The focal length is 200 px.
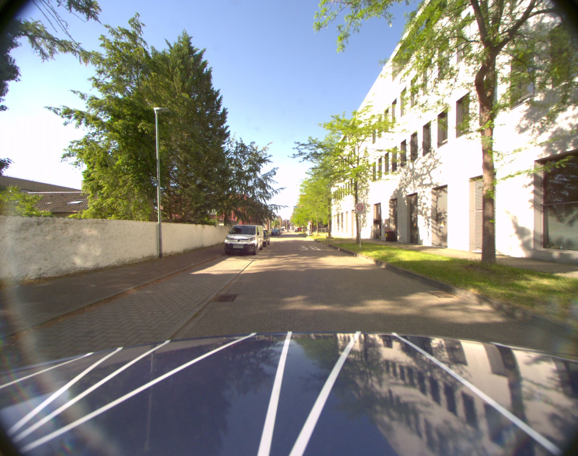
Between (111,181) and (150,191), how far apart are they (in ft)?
5.87

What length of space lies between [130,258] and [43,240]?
8.85ft

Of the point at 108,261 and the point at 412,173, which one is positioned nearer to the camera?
the point at 108,261

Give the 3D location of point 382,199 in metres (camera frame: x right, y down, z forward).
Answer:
(10.08, -3.33, 22.16)

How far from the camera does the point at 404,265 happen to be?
7590 millimetres

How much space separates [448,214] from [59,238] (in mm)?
18941

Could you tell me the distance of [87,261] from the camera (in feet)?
21.4

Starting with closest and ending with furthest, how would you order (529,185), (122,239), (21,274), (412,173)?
(21,274), (122,239), (529,185), (412,173)

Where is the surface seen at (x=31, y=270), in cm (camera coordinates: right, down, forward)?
(-684, 106, 538)

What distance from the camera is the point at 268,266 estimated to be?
9165mm

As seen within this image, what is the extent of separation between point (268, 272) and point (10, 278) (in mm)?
6737

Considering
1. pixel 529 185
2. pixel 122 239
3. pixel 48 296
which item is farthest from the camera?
pixel 529 185

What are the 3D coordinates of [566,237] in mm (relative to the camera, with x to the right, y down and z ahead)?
(23163, 581, 16978)

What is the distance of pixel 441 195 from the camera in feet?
46.2

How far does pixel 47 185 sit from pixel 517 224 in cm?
5721

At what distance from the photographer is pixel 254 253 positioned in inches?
471

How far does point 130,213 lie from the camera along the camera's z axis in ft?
33.9

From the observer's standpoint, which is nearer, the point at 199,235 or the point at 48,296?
the point at 48,296

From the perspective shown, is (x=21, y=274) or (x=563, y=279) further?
(x=563, y=279)

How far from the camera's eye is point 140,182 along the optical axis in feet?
37.8

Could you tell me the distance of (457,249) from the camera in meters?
12.5

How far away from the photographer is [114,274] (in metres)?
6.94

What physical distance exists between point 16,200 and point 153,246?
14.3 feet
